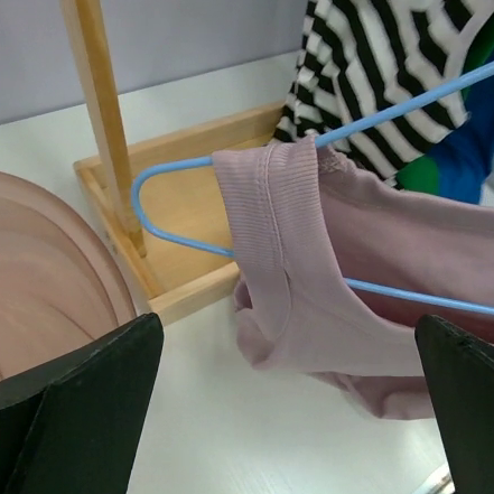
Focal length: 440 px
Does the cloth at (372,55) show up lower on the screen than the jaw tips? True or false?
false
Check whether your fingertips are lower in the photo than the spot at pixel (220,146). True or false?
true
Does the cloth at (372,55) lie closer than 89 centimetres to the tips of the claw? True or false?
true
